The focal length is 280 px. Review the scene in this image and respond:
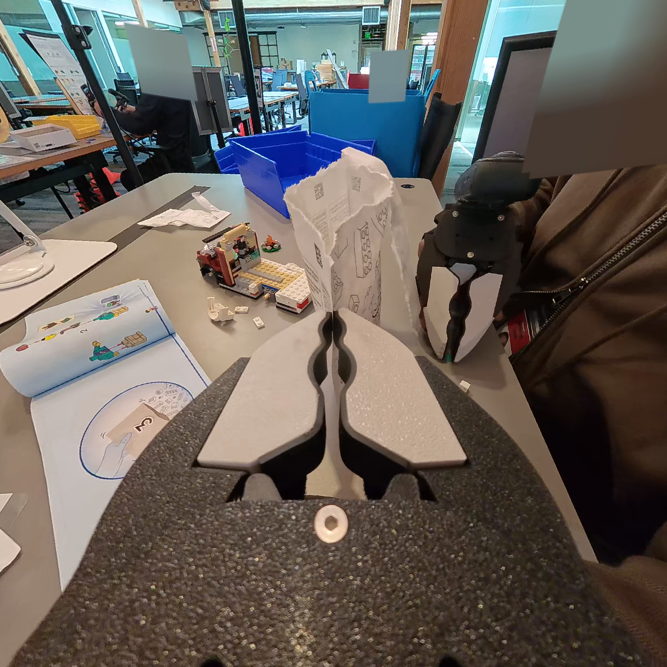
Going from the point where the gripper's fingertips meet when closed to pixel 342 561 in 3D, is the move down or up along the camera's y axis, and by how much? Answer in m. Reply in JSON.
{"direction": "down", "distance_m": 0.047}

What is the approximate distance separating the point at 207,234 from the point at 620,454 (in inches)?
24.03

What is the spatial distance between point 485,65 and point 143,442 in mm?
5483

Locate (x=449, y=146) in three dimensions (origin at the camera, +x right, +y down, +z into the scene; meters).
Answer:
(0.631, -1.015, 1.520)

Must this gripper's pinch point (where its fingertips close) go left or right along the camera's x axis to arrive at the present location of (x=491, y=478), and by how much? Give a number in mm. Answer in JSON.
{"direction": "right", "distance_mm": 35}

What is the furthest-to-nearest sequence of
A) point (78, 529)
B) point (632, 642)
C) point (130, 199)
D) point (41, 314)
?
point (130, 199)
point (41, 314)
point (78, 529)
point (632, 642)

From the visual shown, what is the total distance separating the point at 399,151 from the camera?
37.53 inches

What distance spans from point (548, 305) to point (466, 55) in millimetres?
1758

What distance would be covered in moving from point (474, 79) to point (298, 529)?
17.975ft

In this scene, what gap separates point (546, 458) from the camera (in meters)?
0.215

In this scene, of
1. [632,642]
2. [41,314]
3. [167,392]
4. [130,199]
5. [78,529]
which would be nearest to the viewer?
[632,642]

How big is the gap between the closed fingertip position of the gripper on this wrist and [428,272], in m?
0.171

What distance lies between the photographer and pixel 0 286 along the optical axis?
14.85 inches

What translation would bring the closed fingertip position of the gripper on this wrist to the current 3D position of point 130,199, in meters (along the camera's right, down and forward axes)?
(-0.477, -0.305, 0.515)

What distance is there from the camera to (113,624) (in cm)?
3.9

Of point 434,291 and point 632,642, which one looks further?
point 434,291

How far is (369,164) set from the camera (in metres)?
0.153

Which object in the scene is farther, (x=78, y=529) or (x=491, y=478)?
(x=78, y=529)

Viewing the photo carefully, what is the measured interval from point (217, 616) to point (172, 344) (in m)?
0.300

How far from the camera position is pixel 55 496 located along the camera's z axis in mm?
196

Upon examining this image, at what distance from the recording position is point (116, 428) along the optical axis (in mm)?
231

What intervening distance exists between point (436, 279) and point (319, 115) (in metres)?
0.990

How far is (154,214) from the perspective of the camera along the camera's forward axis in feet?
1.924

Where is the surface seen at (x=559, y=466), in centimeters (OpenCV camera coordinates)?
(24.9, 14.6, 30.9)

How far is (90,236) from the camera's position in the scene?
1.680ft

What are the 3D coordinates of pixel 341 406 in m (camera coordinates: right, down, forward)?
(0.002, 0.020, 0.077)

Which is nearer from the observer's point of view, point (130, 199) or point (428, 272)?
point (428, 272)
